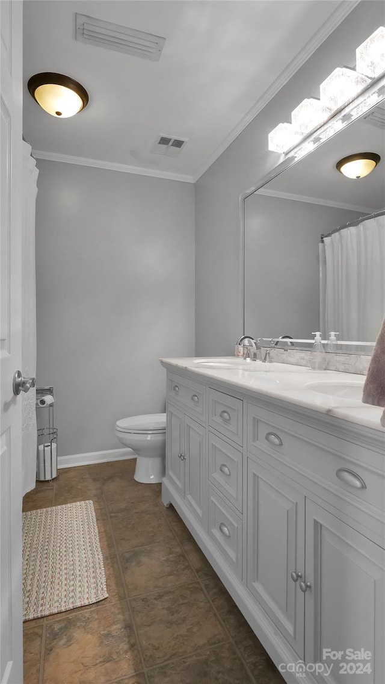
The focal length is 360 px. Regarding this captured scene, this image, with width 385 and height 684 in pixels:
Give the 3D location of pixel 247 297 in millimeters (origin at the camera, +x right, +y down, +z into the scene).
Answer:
(363, -291, 2367)

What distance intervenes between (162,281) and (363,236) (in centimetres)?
190

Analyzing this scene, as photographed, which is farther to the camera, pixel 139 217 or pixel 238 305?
pixel 139 217

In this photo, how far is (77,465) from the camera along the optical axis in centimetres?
285

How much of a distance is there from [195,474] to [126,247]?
6.51ft

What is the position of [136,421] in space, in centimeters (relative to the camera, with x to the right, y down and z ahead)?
(-40, 56, 253)

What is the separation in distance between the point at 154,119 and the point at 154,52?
57 centimetres

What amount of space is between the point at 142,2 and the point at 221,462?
6.35ft

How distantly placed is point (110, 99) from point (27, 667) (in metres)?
2.65

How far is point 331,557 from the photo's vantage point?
810mm

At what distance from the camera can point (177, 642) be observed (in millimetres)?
1224

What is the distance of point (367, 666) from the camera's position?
2.35 ft

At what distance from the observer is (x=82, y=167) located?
283cm

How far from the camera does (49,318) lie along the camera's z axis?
276 centimetres

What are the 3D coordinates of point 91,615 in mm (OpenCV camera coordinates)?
(-380, 1026, 1349)

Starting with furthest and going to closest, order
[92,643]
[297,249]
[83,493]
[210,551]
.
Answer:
[83,493] → [297,249] → [210,551] → [92,643]

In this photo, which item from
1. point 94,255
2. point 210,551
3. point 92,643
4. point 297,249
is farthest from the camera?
point 94,255

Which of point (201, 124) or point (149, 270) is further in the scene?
point (149, 270)

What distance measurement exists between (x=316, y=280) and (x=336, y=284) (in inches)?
5.4

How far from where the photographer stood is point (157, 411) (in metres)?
3.12

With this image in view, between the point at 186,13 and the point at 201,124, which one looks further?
the point at 201,124

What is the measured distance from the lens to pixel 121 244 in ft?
9.72

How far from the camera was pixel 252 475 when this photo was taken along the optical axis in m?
1.17
